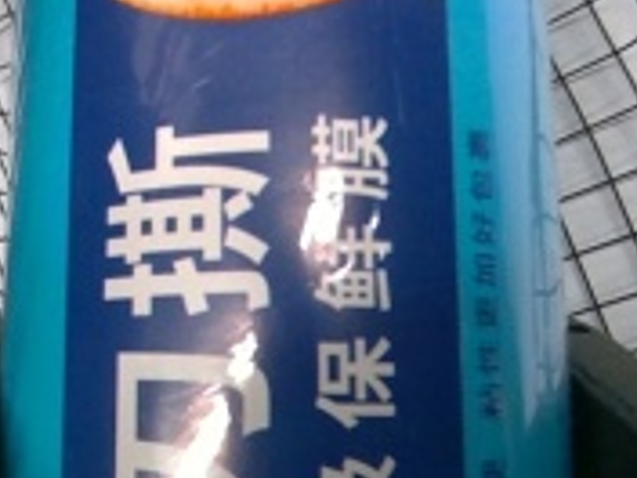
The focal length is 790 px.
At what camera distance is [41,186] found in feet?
0.22

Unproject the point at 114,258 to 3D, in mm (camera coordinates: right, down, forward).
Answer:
(-17, 2, 65)

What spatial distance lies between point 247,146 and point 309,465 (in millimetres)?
26

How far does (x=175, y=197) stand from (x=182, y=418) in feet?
0.06

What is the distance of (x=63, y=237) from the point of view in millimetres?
66

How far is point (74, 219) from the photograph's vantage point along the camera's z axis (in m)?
0.07

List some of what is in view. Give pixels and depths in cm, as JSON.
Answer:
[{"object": "long blue cardboard box", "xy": [284, 353], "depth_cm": 6.2}]

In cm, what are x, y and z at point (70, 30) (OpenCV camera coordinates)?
(-2.2, -1.9, 6.9)

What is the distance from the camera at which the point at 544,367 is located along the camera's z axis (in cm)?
7.2

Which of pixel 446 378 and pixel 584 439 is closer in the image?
pixel 446 378

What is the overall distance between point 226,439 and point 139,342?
1.1 centimetres

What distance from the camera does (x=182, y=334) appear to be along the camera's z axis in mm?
63

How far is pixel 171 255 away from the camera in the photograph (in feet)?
0.21

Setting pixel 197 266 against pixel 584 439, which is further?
pixel 584 439

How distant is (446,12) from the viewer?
70 millimetres

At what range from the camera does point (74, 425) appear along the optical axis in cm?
6.3

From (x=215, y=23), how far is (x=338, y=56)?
0.42 inches
